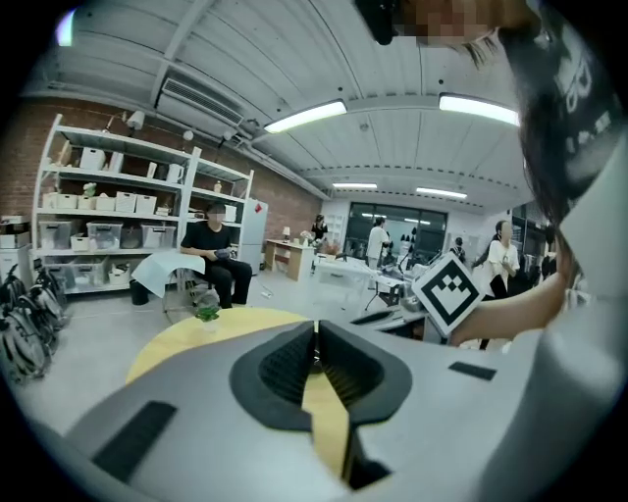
The point at column 381, row 175 lies at roughly 3.04 metres from the camera.
Seen from the camera, the point at column 329, row 278 lies at a depth of 1.64 metres.
The point at column 376, row 201 sits deeper in the scene than the point at column 326, row 161, by 1.10 metres.
